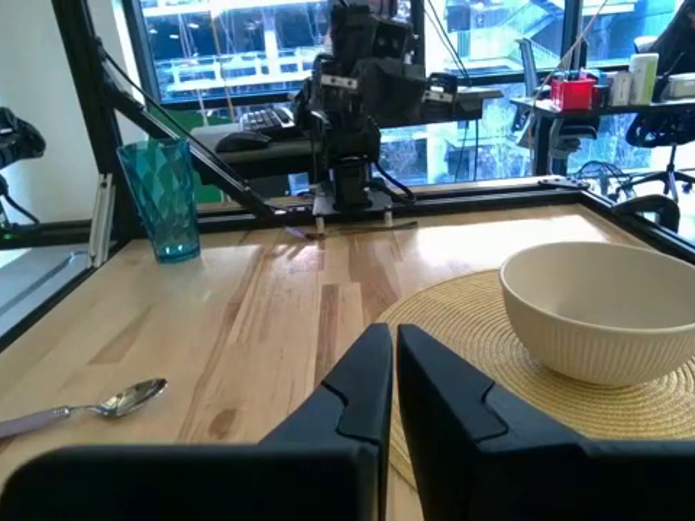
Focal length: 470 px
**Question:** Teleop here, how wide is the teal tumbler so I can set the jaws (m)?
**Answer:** 0.072

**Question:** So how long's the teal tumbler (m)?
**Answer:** 0.164

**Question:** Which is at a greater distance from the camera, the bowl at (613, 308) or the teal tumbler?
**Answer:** teal tumbler

